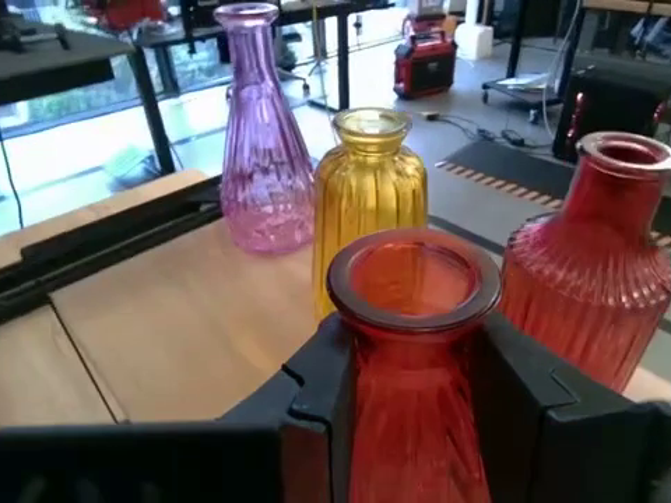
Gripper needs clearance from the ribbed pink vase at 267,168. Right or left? Right.
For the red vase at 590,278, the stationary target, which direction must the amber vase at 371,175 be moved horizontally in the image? Right.
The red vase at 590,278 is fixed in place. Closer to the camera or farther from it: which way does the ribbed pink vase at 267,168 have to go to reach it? Closer.
